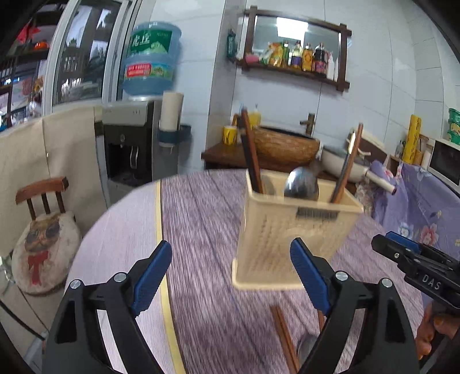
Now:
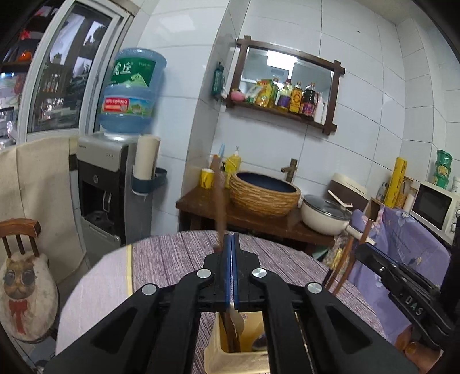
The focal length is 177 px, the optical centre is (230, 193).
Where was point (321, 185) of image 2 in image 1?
[339, 140]
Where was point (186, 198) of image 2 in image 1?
[211, 150]
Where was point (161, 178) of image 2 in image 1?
[186, 132]
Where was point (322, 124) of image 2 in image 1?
[335, 80]
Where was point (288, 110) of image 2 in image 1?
[301, 69]
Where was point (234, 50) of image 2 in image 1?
[243, 20]
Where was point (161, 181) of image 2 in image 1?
[186, 135]
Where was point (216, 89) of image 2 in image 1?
[230, 52]
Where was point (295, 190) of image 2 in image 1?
[314, 139]
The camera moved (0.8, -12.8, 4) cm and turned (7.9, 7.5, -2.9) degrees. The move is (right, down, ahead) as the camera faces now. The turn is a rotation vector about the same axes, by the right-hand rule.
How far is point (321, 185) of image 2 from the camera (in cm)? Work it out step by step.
In image 1: (339, 140)
Lens distortion: too large to triangulate
Depth ≈ 111.1 cm
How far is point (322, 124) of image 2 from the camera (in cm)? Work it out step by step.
In image 1: (335, 80)
Lens distortion: too large to triangulate
Depth ≈ 93.8 cm
